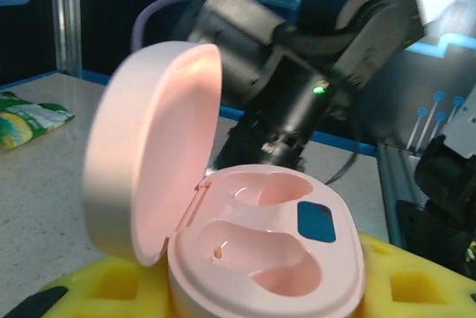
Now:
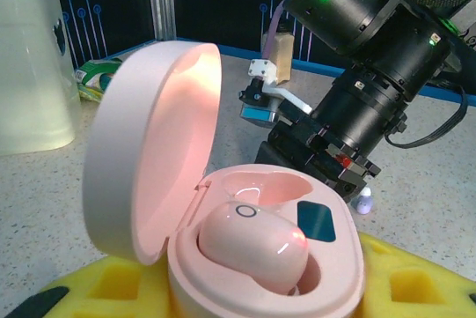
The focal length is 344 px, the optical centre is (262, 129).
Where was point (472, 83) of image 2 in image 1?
[353, 130]
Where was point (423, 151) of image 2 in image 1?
hidden
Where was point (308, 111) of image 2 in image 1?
hidden
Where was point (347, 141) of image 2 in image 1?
hidden
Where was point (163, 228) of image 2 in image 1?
on the gripper
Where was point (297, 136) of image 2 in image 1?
hidden
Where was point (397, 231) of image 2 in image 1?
hidden
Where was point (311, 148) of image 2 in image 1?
hidden
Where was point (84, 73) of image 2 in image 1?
out of view
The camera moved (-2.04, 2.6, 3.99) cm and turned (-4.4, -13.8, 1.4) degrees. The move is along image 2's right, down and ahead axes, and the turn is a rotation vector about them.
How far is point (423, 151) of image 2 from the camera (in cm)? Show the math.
Same point in image 1: hidden, so can't triangulate
Depth by eye ≈ 43.8 cm
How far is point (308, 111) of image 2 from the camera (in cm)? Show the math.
Same point in image 1: hidden, so can't triangulate
Depth by eye ≈ 27.4 cm
